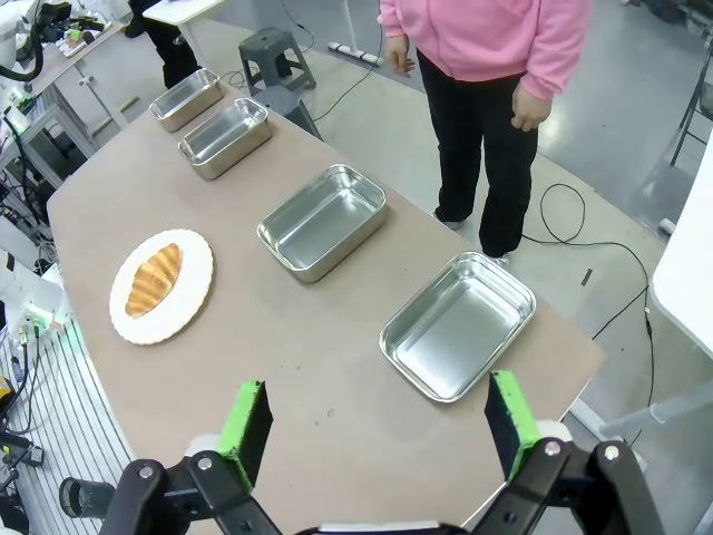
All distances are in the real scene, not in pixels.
The segment joining the point at (285, 226) and the point at (337, 101) has a length of 1.81m.
The distance from the camera to the point at (337, 101) comes out to 2.19m.
The z-distance from the camera to the point at (332, 107) is 2.17m.
The point at (443, 468) and the point at (282, 66) sit about 2.40m from each other.
Of the two, the point at (443, 468) and the point at (636, 253), the farther is the point at (636, 253).
Between the point at (636, 253) and the point at (332, 107), the distance is 1.75m.
